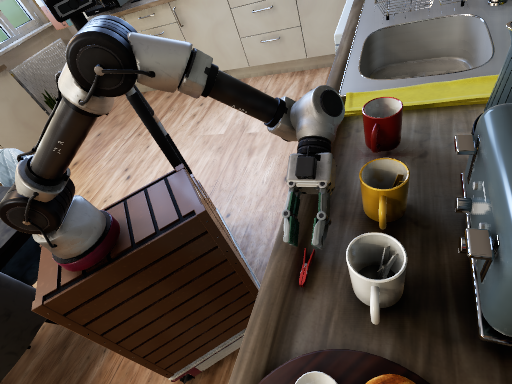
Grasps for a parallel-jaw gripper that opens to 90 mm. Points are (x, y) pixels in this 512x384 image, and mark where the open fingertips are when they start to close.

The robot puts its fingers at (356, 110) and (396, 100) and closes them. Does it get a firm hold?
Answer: No

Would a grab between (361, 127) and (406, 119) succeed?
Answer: Yes

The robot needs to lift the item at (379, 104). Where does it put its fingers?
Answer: [[362, 128], [405, 116]]

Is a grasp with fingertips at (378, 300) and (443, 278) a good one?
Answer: No

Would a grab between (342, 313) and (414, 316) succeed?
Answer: No

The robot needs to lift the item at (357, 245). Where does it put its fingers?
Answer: [[351, 285], [410, 262]]

